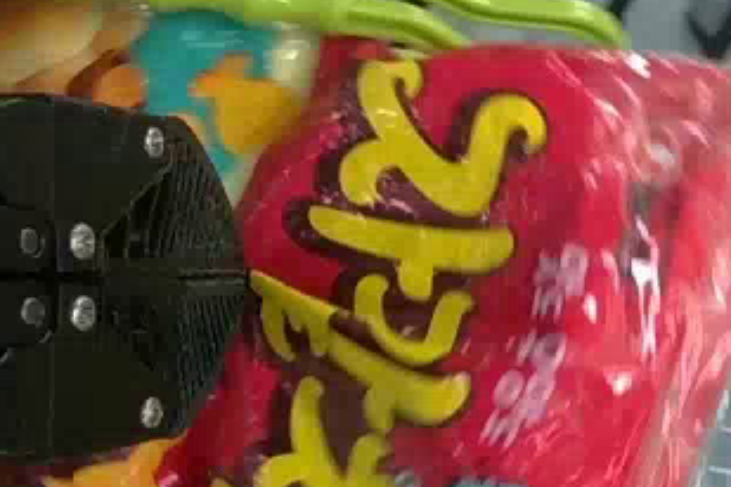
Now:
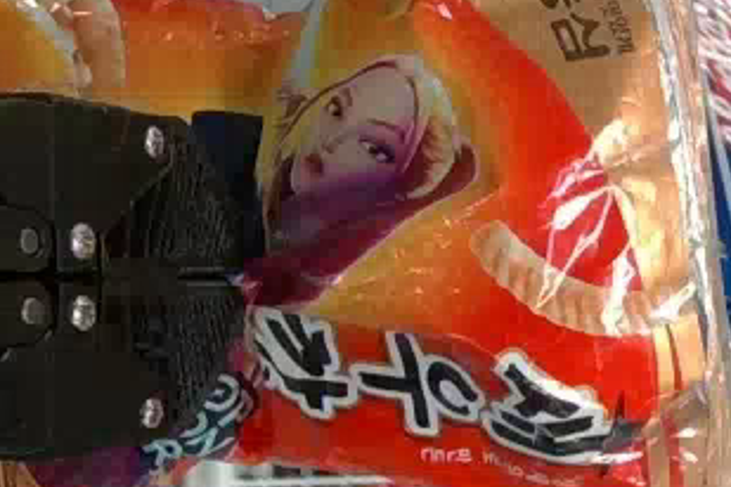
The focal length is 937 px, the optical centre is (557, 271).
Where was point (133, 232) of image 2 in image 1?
on the gripper
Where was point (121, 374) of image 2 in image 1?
on the gripper
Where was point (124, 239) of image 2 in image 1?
on the gripper
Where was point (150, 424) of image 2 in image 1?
on the gripper
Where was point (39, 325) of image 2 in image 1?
on the gripper
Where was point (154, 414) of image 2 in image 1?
on the gripper
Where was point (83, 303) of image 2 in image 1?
on the gripper
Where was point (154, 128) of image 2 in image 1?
on the gripper
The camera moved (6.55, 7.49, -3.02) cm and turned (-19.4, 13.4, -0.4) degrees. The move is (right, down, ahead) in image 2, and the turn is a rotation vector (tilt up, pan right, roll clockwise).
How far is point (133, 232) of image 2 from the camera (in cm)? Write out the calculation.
Same point in image 1: it moves with the camera, so can't triangulate
Depth: about 14.9 cm
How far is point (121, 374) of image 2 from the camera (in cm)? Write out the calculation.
Same point in image 1: it moves with the camera, so can't triangulate
Depth: about 14.1 cm
